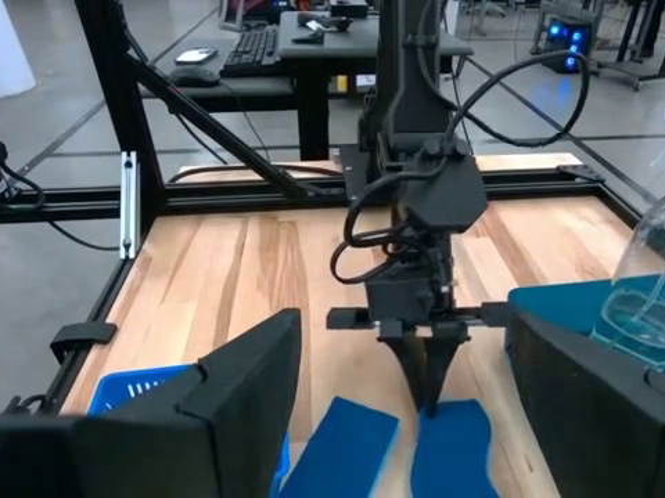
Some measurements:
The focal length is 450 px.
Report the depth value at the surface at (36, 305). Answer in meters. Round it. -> around 1.96 m
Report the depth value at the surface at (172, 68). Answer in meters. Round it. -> around 1.19 m
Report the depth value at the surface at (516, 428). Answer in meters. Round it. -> around 0.40 m
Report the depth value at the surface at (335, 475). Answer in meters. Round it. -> around 0.36 m
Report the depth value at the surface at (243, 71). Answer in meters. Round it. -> around 1.14 m
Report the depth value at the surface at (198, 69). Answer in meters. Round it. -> around 1.14 m
